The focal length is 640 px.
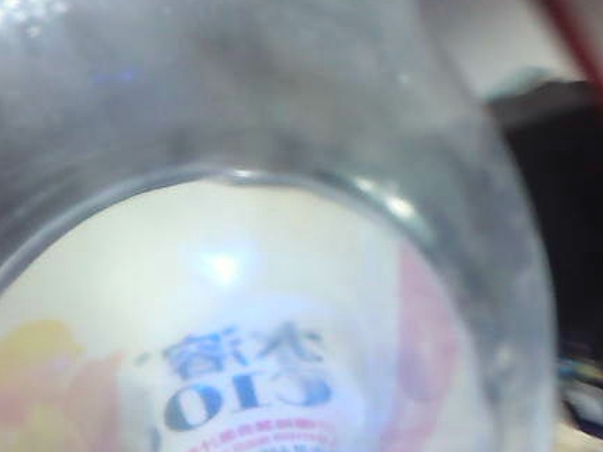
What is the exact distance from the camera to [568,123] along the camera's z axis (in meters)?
1.099

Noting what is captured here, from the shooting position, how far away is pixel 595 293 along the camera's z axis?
1057mm

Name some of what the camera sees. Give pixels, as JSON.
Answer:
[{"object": "bottle", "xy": [214, 368]}]

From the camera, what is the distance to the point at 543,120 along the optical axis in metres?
1.095

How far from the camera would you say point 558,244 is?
106.3cm
